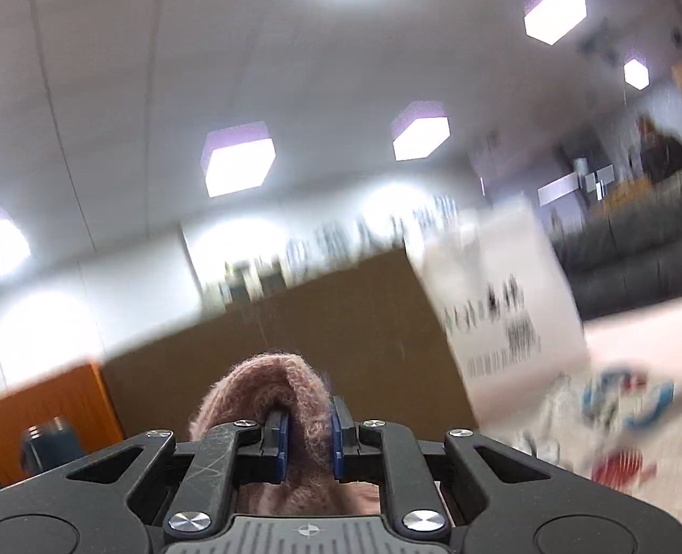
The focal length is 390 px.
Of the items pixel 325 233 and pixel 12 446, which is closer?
pixel 12 446

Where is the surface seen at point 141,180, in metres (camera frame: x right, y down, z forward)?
(-1.562, -0.801, 2.834)

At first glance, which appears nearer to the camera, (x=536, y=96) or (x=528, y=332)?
(x=528, y=332)

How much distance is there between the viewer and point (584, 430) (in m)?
0.29

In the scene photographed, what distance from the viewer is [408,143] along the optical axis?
4.37 meters

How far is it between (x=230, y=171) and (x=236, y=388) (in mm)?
3595

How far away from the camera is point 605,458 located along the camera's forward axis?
23.8 cm

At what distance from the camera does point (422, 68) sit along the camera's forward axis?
3007mm

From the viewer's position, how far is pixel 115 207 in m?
2.97

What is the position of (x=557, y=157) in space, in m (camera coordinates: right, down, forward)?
(3.156, -1.783, 4.995)

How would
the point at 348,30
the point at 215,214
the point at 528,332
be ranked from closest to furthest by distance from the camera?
the point at 528,332 < the point at 348,30 < the point at 215,214

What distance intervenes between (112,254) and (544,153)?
18.823ft

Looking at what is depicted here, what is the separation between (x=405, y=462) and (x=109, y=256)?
4.19m

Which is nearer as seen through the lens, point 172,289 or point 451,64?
point 451,64

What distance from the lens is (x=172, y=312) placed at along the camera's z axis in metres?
3.61

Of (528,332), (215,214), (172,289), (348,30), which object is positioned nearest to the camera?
(528,332)

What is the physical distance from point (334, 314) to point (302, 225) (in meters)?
4.04

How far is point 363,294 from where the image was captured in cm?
49.0

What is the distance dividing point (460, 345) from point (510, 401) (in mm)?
115

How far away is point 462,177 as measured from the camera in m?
5.60

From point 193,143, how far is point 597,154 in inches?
201.25

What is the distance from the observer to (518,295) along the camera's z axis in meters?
0.55

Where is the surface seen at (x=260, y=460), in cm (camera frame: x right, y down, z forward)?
(-1.8, 4.3, 8.5)
